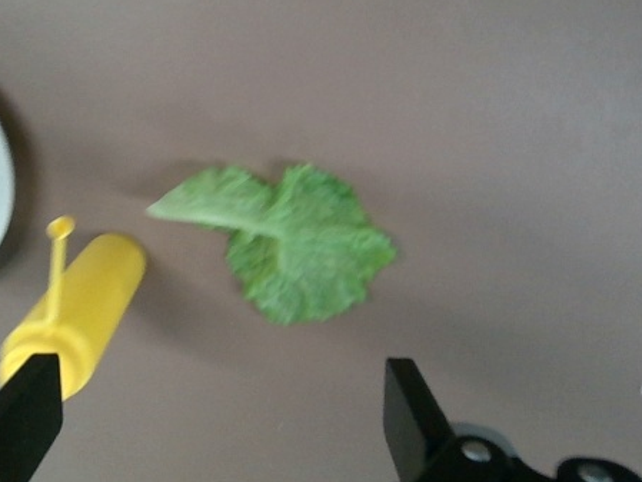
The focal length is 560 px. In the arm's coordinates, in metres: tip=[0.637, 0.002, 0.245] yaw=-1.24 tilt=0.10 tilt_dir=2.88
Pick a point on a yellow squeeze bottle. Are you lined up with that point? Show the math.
Yellow squeeze bottle: pixel (75, 322)
Where the gripper would land: (263, 189)
Error right in the image: about -0.097 m
Error up in the image: about -0.048 m
Image right, in the arm's axes = (cos(yaw), sin(yaw)) = (cos(-1.24), sin(-1.24)) = (0.325, -0.946)
Image up, in the arm's axes = (-sin(yaw), cos(yaw)) = (0.946, 0.325)
Move = error right * image right + error up * image up = -0.097 * (0.325, -0.946) + (-0.048) * (0.946, 0.325) = (-0.077, 0.076) m
Goal = tip + move = (0.637, 0.002) + (-0.077, 0.076) = (0.560, 0.078) m
Distance to move = sqrt((-0.077)^2 + 0.076^2) = 0.108 m
Lined up (within 0.02 m)? 0.108 >= 0.02, so no
